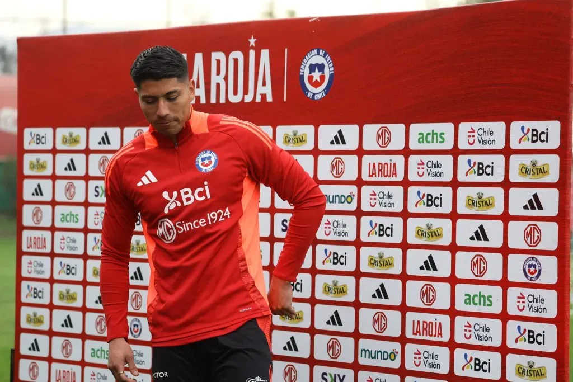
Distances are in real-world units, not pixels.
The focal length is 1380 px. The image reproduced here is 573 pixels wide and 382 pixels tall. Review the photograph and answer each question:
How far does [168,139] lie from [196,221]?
350 millimetres

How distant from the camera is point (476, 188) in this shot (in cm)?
601

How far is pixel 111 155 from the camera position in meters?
7.66

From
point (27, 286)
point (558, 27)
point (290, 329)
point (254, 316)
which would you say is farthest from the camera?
point (27, 286)

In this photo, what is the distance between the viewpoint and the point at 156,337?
14.7 ft

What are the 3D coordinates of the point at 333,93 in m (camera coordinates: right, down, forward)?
(0.22, -0.47, 6.61)

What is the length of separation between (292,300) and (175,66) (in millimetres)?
2689

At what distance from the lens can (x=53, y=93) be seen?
800 cm

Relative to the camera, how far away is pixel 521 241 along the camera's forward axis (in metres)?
5.84

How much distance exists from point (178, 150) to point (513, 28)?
6.37 feet

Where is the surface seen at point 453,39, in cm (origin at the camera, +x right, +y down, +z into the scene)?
(73, -66, 609)

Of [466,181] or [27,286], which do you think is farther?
[27,286]

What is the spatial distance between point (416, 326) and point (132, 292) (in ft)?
6.24

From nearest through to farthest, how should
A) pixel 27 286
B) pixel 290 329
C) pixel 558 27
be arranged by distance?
pixel 558 27 < pixel 290 329 < pixel 27 286

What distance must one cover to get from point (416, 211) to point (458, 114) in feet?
1.61

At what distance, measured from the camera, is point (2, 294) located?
17219mm

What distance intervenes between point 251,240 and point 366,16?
220cm

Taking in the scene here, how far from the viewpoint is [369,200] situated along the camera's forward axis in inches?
255

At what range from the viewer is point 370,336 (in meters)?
6.50

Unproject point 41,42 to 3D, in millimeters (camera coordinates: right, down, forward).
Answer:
(-1427, -862, 8047)

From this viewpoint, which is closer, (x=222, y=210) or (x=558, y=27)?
(x=222, y=210)

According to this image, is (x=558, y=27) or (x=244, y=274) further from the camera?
(x=558, y=27)

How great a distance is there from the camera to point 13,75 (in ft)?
124
